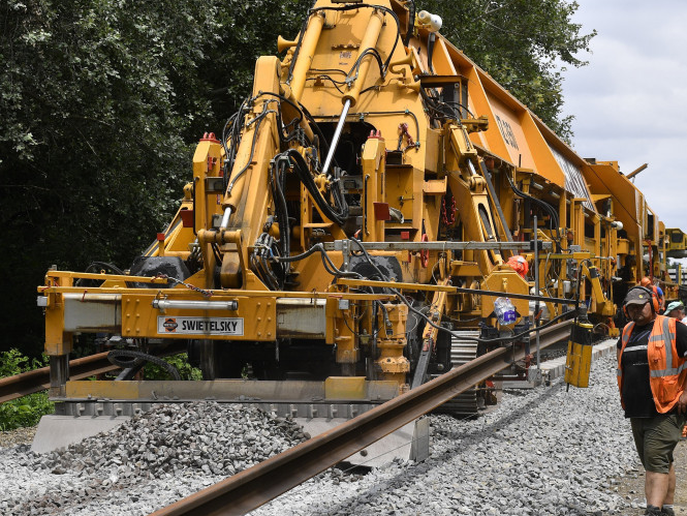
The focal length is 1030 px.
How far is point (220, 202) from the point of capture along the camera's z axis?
27.5 feet

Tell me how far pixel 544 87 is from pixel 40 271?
1484 centimetres

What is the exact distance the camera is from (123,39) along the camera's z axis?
1363cm

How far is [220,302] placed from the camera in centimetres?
760

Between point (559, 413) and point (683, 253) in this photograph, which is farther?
point (683, 253)

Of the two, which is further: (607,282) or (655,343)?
(607,282)

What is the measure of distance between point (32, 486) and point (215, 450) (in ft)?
3.92

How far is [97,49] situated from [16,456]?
7.03 metres

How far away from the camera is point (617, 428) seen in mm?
9807

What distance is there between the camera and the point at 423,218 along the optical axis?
32.4 feet

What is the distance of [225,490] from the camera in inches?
193

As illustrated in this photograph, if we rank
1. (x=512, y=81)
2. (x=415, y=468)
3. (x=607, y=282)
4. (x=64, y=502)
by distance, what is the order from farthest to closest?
(x=512, y=81) → (x=607, y=282) → (x=415, y=468) → (x=64, y=502)

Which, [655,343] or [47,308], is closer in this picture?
[655,343]

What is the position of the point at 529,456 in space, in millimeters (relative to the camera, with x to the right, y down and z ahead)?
(1437, 1533, 8029)

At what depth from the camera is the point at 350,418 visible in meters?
7.42

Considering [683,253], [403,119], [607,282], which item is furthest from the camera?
[683,253]

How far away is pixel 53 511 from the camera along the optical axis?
5.92 meters

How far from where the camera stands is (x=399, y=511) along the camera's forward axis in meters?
6.03

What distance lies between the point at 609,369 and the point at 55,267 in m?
8.55

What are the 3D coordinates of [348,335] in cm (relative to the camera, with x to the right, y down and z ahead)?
(4, 58, 774)

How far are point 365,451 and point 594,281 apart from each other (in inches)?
392

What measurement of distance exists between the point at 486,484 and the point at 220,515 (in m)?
2.53

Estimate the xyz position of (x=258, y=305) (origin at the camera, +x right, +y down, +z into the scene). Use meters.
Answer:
(-0.62, 0.35, 7.60)
